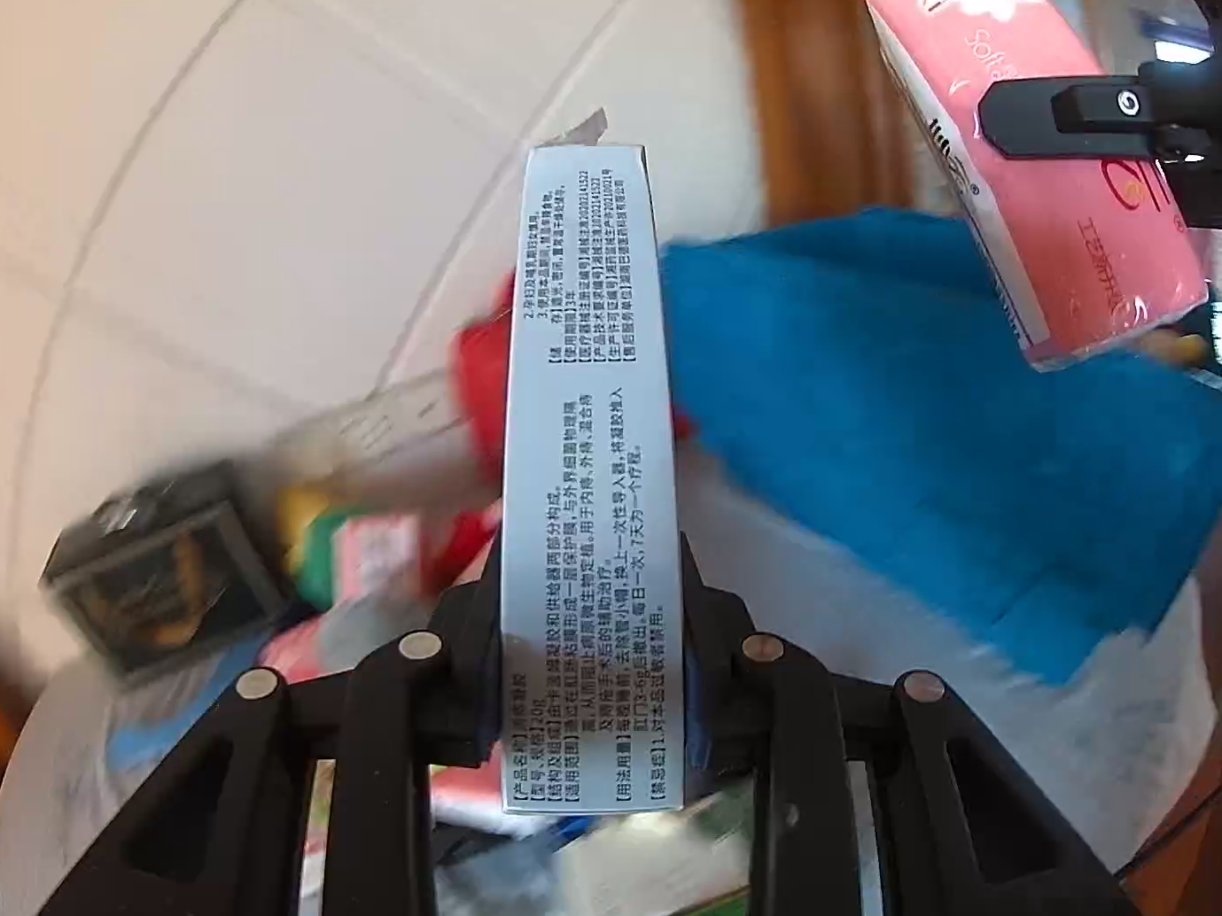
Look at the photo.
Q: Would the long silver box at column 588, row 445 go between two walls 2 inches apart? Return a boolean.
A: true
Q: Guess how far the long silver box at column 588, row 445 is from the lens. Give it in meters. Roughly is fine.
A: Depth: 0.10 meters.
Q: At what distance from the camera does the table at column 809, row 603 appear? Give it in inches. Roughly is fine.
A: About 19 inches.
